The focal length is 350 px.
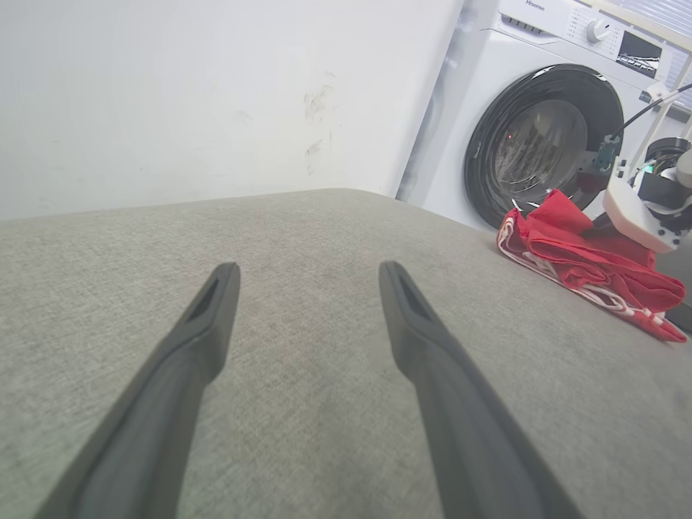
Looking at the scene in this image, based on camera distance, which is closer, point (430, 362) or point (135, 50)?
point (430, 362)

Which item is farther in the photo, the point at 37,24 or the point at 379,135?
the point at 379,135

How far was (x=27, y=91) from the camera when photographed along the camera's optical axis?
0.32 metres

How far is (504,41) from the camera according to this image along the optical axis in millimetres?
752

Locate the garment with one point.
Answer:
(584, 260)

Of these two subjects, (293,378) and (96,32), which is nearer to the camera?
(293,378)

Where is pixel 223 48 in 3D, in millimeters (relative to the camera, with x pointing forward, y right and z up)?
(464, -168, 291)

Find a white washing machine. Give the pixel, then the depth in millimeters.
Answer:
[539, 144], 873 millimeters

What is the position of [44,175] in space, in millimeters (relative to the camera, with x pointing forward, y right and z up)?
(360, -333, 93)

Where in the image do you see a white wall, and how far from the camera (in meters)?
[115,101], 0.387 meters

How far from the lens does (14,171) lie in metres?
0.34

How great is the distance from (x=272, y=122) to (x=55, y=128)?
1.038 feet

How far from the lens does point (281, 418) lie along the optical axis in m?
0.11

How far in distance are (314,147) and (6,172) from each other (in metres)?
0.49

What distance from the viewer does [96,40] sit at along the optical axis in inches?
13.62

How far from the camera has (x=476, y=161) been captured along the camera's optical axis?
893 millimetres

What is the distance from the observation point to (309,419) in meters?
0.12

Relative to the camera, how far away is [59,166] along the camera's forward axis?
1.211 ft

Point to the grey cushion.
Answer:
[309, 223]

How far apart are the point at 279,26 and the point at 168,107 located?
0.22 m

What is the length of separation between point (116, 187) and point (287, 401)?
0.44m
